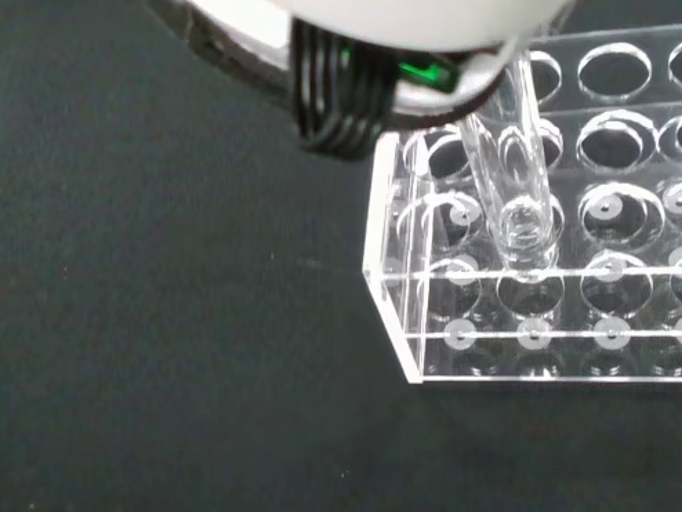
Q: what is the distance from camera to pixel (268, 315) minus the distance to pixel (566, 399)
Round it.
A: 4 cm
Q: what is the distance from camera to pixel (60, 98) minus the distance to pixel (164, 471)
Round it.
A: 11 cm
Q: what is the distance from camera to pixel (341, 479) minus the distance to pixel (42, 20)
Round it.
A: -16 cm
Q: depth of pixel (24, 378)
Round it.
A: 32 cm
